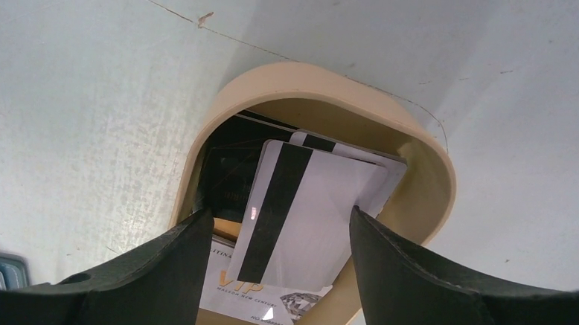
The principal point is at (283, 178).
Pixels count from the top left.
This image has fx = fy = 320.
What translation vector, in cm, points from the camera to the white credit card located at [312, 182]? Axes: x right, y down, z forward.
(1.2, 0.2, 13.8)
